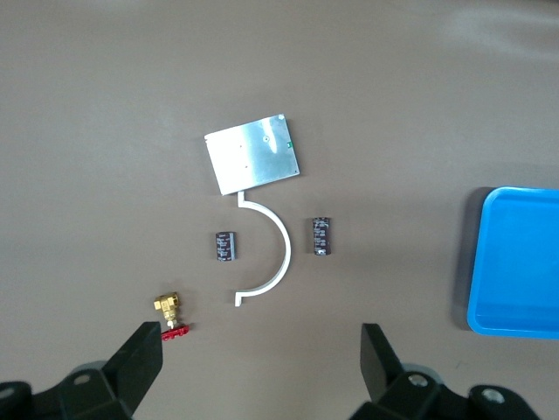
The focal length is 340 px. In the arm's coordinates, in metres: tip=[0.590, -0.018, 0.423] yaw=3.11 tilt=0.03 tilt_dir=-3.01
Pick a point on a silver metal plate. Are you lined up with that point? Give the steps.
Silver metal plate: pixel (253, 153)
Where the gripper would land: (269, 229)
Error right in the image ≈ -0.021 m
Error up in the image ≈ 0.126 m
Image right, in the arm's axes = (cos(yaw), sin(yaw)) = (cos(3.11), sin(3.11)) = (-1.000, 0.032)
Image up, in the arm's axes = (-sin(yaw), cos(yaw)) = (-0.032, -1.000)
Move = error right × image right + error up × image up = -0.021 × (-1.000, 0.032) + 0.126 × (-0.032, -1.000) = (0.017, -0.127) m
Goal = tip + move = (0.590, -0.018) + (0.017, -0.127) = (0.607, -0.145) m
Length of the move = √(0.017² + (-0.127)²) = 0.128 m
Lined up (within 0.02 m)? 0.128 ≥ 0.02, so no
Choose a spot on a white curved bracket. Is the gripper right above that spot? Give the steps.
White curved bracket: pixel (243, 205)
Where the gripper would land: (269, 229)
Error right in the image ≈ -0.042 m
Error up in the image ≈ 0.045 m
Image right, in the arm's axes = (cos(yaw), sin(yaw)) = (cos(3.11), sin(3.11)) = (-1.000, 0.032)
Image up, in the arm's axes = (-sin(yaw), cos(yaw)) = (-0.032, -1.000)
Move = error right × image right + error up × image up = -0.042 × (-1.000, 0.032) + 0.045 × (-0.032, -1.000) = (0.041, -0.046) m
Goal = tip + move = (0.590, -0.018) + (0.041, -0.046) = (0.631, -0.064) m
Length of the move = √(0.041² + (-0.046)²) = 0.062 m
Lined up (within 0.02 m)? 0.062 ≥ 0.02, so no
